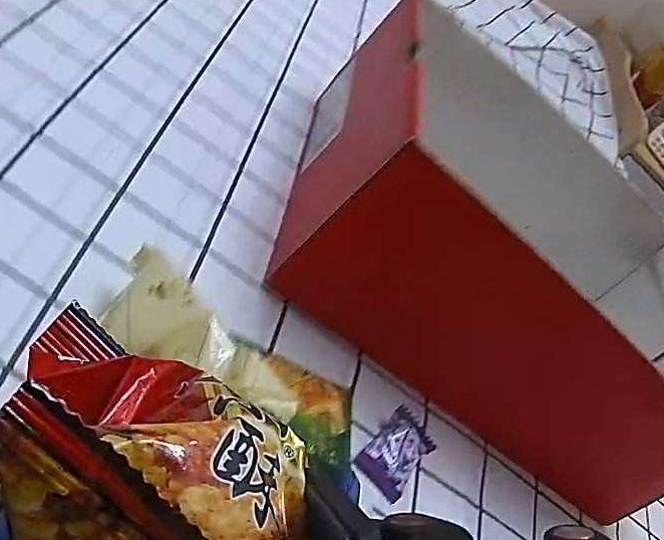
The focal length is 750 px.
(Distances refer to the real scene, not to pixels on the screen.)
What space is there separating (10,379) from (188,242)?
122 mm

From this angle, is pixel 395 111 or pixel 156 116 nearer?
pixel 395 111

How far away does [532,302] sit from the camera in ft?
1.108

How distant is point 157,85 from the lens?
406 millimetres

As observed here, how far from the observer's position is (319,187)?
37.5cm

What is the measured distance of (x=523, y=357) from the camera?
14.19 inches

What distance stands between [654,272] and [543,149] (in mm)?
131

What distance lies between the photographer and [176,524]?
113 millimetres

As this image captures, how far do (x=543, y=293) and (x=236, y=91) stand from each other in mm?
231

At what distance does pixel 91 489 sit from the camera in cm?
11.3

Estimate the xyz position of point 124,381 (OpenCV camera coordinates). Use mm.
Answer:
(-37, 20, 130)

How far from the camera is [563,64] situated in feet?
3.449

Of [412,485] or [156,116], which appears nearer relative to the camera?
[412,485]

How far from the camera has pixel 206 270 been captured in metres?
0.341

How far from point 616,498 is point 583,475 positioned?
0.035 metres

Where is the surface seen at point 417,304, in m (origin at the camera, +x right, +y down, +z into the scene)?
(0.041, 0.016, 0.352)

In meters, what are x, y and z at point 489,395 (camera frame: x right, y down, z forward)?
(0.084, 0.064, 0.384)

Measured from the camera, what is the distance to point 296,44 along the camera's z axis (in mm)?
556

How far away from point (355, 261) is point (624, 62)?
0.993 m

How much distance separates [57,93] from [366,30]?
39.8 centimetres

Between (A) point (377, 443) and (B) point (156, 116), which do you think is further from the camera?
(B) point (156, 116)
